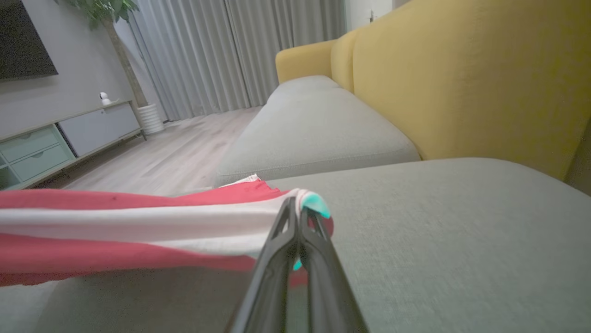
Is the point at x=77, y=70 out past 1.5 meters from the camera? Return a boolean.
true

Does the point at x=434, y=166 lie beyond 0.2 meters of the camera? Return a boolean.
true

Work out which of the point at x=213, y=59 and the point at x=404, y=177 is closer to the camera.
point at x=404, y=177

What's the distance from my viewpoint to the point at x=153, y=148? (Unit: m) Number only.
2.40

